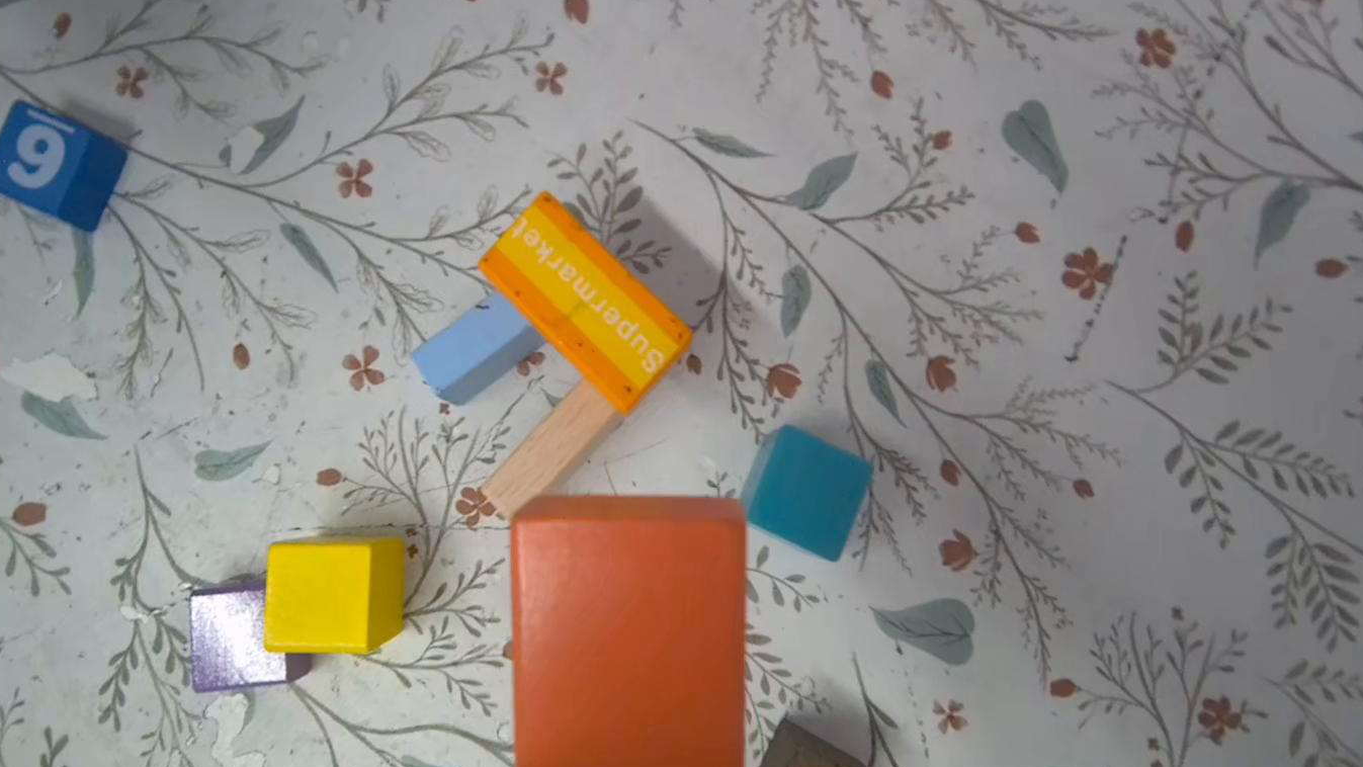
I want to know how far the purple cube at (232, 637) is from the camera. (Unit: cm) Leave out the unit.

20.8

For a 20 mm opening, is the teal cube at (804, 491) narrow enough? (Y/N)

N

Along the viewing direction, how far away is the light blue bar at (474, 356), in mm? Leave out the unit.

202

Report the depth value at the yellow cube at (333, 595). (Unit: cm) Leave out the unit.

19.4

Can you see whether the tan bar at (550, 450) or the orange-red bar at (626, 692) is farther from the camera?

tan bar

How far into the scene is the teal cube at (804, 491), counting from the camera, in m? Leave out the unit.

0.197

